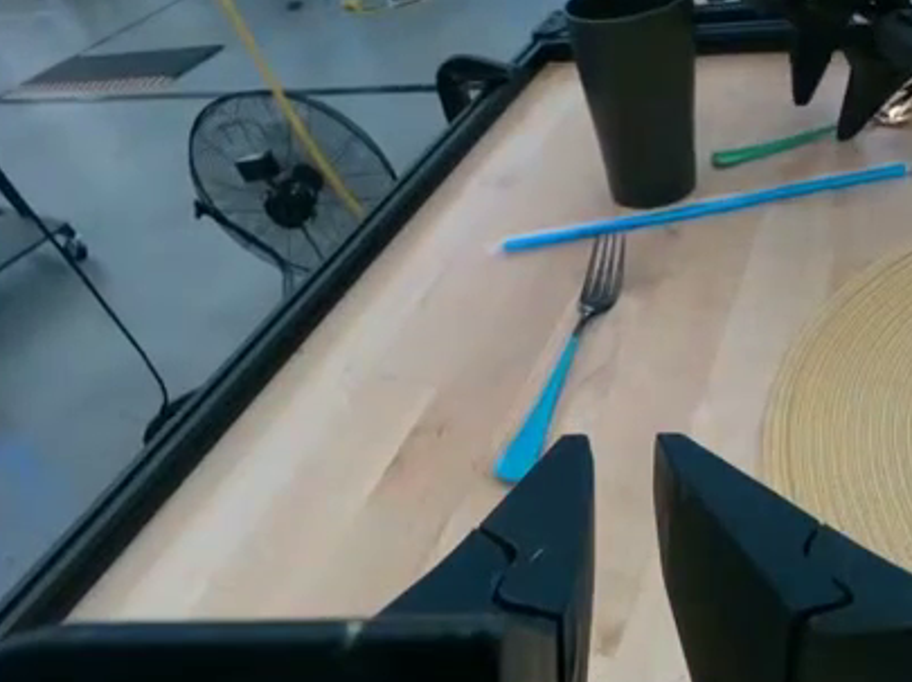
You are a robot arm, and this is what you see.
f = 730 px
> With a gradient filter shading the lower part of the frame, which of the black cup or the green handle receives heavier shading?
The green handle.
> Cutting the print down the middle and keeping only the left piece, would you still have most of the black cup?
No.
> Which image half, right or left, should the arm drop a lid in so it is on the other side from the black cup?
Left.
